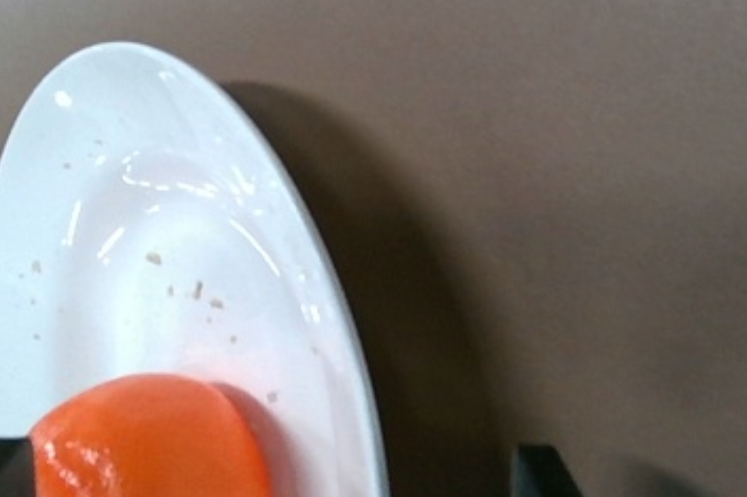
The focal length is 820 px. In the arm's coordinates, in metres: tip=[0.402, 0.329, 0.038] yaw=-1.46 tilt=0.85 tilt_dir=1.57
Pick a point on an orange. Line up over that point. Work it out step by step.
Orange: pixel (149, 462)
Spot straight below the gripper: (433, 409)
Error right in the picture ≈ -0.053 m
Error up in the picture ≈ -0.015 m
Picture right, in the arm's axes = (cos(yaw), sin(yaw)) = (cos(-1.46), sin(-1.46)) = (0.111, -0.994)
Picture up, in the arm's axes = (-sin(yaw), cos(yaw)) = (0.994, 0.111)
Move = error right · picture right + error up · picture up = -0.053 · (0.111, -0.994) + (-0.015) · (0.994, 0.111) = (-0.021, 0.051) m
Goal = tip + move = (0.402, 0.329) + (-0.021, 0.051) = (0.381, 0.380) m
Length of the move = √((-0.021)² + 0.051²) = 0.055 m
Lined up before the move (within 0.02 m)? 0.055 ≥ 0.02, so no
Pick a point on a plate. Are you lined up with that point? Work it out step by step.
Plate: pixel (153, 244)
Spot straight below the gripper: (433, 409)
Error right in the picture ≈ -0.114 m
Error up in the picture ≈ 0.030 m
Picture right, in the arm's axes = (cos(yaw), sin(yaw)) = (cos(-1.46), sin(-1.46)) = (0.111, -0.994)
Picture up, in the arm's axes = (-sin(yaw), cos(yaw)) = (0.994, 0.111)
Move = error right · picture right + error up · picture up = -0.114 · (0.111, -0.994) + 0.030 · (0.994, 0.111) = (0.017, 0.117) m
Goal = tip + move = (0.402, 0.329) + (0.017, 0.117) = (0.419, 0.446) m
Length of the move = √(0.017² + 0.117²) = 0.118 m
Lined up (within 0.02 m)? 0.118 ≥ 0.02, so no
